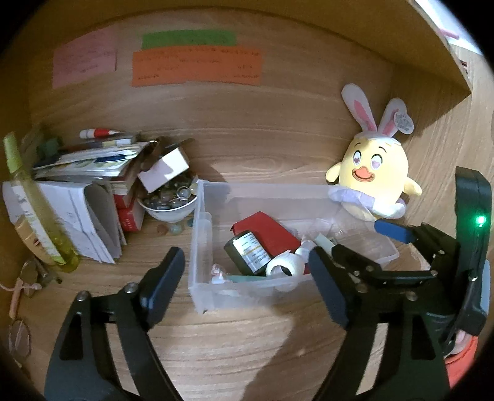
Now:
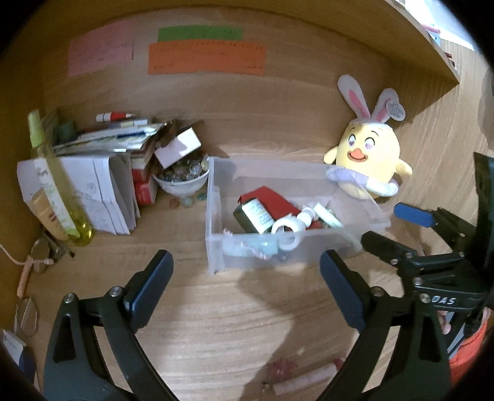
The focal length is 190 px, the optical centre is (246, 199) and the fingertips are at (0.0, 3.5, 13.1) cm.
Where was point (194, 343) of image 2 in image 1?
[182, 384]
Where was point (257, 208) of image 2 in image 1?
[251, 243]
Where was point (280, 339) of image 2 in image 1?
[273, 382]
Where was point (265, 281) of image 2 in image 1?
[259, 321]
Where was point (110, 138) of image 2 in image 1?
[89, 161]
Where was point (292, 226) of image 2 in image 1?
[289, 267]
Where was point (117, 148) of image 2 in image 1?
[94, 175]
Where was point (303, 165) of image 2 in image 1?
[303, 187]
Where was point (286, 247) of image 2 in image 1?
[282, 289]
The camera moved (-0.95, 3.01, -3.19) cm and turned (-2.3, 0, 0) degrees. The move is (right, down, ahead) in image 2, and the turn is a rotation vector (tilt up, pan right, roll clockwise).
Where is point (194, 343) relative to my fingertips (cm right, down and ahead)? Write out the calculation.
Same point in image 1: (182, 384)
Lens distortion: too large to triangulate
Depth ≈ 15.3 cm
Right of the camera ≈ -5.6 cm
Down from the camera ≈ 15.4 cm
Offset = (right, down, depth) - fingertips = (-5.6, 15.4, 15.3) - (0.0, 3.5, 13.1) = (-5.6, 11.9, 2.2) cm
Between the fingers? no
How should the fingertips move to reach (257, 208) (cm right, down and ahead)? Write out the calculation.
Same point in image 1: (251, 243)
Lens distortion: small
Without the rotation = (251, 243) rotated by (2.3, 0, 0) degrees = (251, 235)
Shift in y = 235 - 208 = 27 px
Pixels from centre = 235 - 199 = 36 px
Depth = (focal length × move down - pixels from centre × move ahead) / shift = (190 × 3.01 - 36 × (-3.19)) / 27 = (571.9 - (-114.84)) / 27 = 686.74 / 27 = 25.4 cm
Right of the camera = (x - centre x) × depth / focal length = (257 - 246) × 25.4 / 190 = 1.5 cm
Down from the camera = (y - centre y) × depth / focal length = (208 - 199) × 25.4 / 190 = 1.2 cm
Offset = (right, down, depth) - fingertips = (1.5, 1.2, 25.4) - (0.0, 3.5, 13.1) = (1.5, -2.3, 12.3) cm
Between the fingers? no
